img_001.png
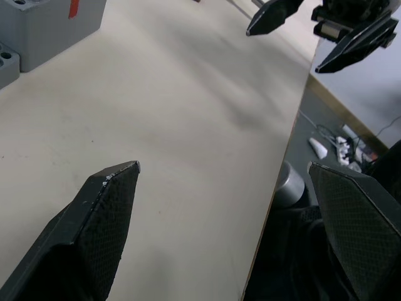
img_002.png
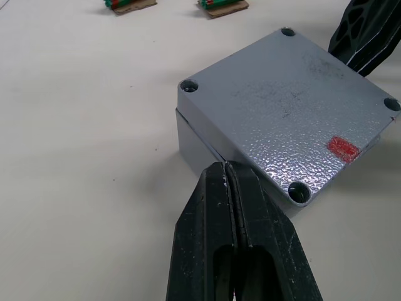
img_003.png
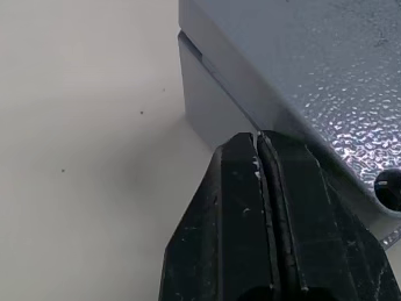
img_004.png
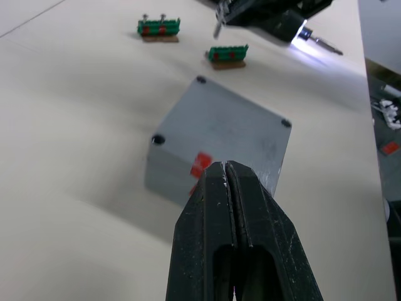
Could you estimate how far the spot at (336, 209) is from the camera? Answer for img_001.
Approx. 8.0 cm
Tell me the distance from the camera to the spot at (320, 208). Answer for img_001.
Approx. 9.2 cm
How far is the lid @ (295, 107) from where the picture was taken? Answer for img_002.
Approx. 10.5 cm
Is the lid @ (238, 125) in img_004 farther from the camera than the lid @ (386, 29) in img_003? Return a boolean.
True
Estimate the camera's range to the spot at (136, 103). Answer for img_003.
Approx. 14.8 cm
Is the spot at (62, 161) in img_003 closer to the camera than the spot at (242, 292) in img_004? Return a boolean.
False
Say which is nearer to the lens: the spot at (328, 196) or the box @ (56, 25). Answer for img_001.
The spot at (328, 196)
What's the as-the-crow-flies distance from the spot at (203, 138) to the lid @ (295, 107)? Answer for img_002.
Approx. 4.2 cm
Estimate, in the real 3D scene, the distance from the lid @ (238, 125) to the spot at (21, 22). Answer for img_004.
Approx. 23.8 cm
